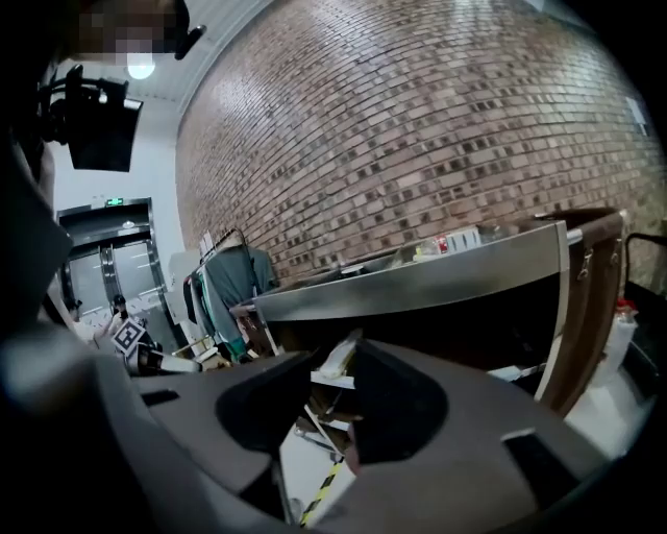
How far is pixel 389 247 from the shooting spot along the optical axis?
28.32 inches

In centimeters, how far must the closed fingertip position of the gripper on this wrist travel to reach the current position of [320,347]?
58.3

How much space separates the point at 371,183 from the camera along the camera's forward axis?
2.248 ft

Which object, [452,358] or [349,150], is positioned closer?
[452,358]

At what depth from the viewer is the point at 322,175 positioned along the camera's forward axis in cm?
78.9

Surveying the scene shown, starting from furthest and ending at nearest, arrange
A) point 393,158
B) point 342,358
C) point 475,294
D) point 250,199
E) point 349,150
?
point 250,199, point 349,150, point 393,158, point 342,358, point 475,294

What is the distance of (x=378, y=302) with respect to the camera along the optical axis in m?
0.269

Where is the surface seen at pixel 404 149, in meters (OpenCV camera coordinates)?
(0.321, -0.516, 0.577)

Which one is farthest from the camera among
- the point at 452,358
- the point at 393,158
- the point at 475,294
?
the point at 393,158

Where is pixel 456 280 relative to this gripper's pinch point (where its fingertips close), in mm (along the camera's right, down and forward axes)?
(194, -30, 95)

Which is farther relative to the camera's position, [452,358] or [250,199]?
[250,199]

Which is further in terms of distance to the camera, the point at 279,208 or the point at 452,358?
the point at 279,208

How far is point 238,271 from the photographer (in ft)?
3.017

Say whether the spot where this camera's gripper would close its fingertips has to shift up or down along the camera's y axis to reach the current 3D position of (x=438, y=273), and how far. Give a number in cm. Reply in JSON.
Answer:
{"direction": "up", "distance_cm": 4.0}

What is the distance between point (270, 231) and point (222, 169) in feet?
3.203

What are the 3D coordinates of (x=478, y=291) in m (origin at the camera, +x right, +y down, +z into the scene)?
(0.221, 0.040, 0.187)

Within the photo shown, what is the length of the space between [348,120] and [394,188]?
0.448 metres

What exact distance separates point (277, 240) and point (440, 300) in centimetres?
101.8

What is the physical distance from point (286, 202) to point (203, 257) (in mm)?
1138

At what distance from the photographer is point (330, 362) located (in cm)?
46.1

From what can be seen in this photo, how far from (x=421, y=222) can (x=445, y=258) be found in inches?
19.97

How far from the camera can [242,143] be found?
1.031 meters

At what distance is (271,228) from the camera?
105.1cm

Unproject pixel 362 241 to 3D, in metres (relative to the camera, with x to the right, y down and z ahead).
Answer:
(0.145, -0.118, 0.775)

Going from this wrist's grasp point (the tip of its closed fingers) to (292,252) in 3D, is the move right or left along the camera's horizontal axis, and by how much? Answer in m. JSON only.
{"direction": "left", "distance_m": 0.260}

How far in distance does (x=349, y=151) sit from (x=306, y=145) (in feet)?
0.932

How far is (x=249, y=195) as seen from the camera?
109.5 cm
